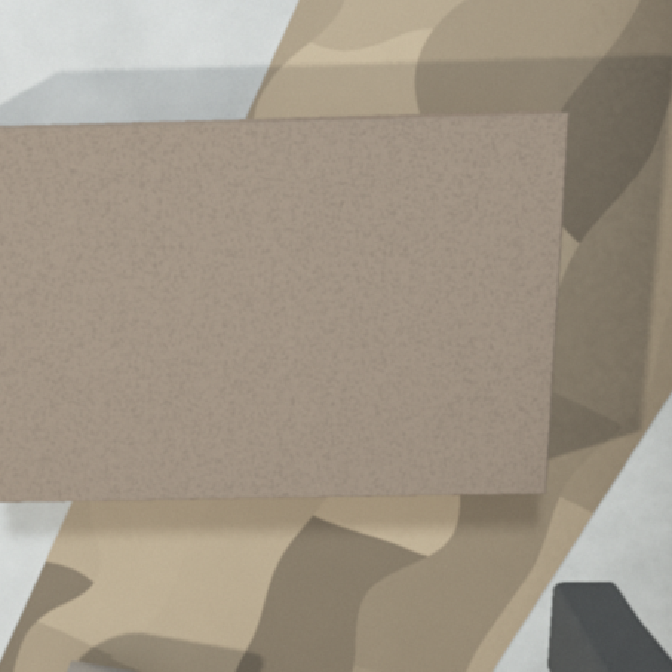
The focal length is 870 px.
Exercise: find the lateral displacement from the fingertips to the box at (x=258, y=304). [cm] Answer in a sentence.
With respect to the gripper tips, the lateral displacement of the box is 0.1 cm right.
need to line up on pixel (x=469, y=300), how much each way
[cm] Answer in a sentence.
Getting the TCP in line with pixel (x=469, y=300) takes 8.1 cm right and 0.9 cm up.
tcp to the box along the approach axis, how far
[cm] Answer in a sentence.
The gripper's remaining advance to be level with the box is 19.9 cm.
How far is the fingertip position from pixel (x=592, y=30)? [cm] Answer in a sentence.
Pixel (x=592, y=30) lies roughly 27.6 cm from the fingertips.
